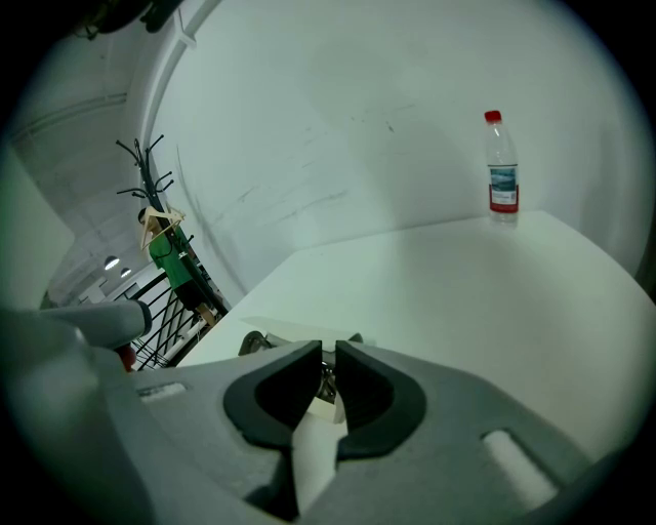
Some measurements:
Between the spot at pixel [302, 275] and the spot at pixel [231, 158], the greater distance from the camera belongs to the spot at pixel [231, 158].
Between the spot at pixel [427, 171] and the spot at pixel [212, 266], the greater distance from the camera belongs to the spot at pixel [212, 266].
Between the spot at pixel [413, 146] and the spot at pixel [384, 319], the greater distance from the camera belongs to the spot at pixel [413, 146].
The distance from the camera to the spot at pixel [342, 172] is 0.400 m.
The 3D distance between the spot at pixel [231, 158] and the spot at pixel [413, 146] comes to 0.668 m.
